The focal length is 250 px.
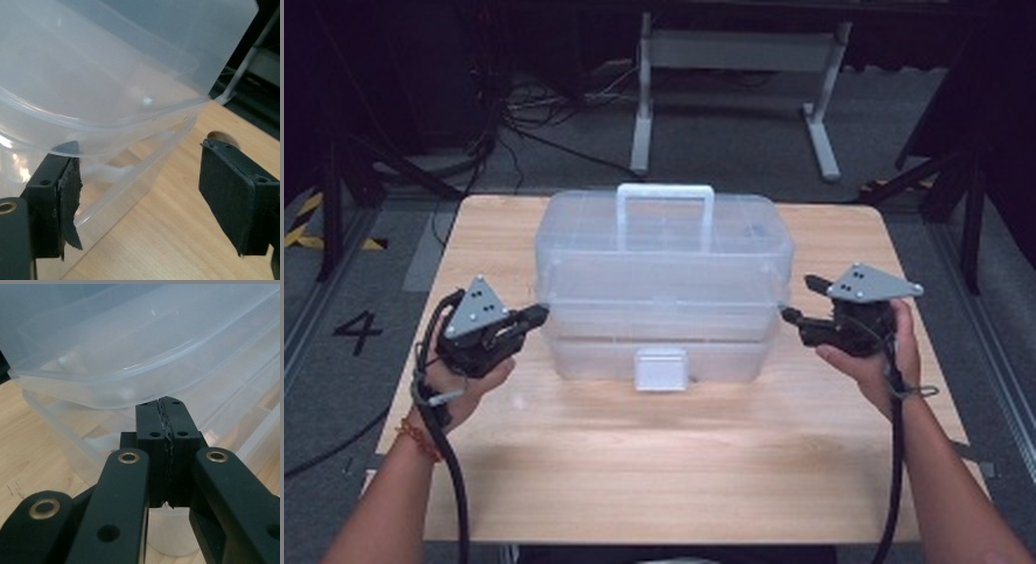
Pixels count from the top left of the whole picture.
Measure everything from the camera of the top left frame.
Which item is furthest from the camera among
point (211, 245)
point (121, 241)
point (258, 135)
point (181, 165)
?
point (258, 135)

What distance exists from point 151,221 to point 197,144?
0.467 feet

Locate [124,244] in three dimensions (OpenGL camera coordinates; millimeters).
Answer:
(-14, -94, -228)

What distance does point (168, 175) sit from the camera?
29.9 cm

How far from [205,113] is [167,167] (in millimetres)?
144

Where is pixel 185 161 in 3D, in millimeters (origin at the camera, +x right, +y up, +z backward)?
(57, -27, -324)

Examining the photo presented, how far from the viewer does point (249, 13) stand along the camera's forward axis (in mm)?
168

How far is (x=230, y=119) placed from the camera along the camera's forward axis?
415 mm

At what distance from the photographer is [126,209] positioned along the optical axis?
0.801 ft

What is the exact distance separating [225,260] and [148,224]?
0.260 ft

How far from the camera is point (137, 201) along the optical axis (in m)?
0.26

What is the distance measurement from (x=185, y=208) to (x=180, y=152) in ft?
0.27

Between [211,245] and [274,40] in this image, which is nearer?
[211,245]

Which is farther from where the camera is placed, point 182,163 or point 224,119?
point 224,119

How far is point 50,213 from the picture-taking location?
0.07 metres

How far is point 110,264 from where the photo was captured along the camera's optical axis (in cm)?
21.3

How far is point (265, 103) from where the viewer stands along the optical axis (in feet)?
6.04
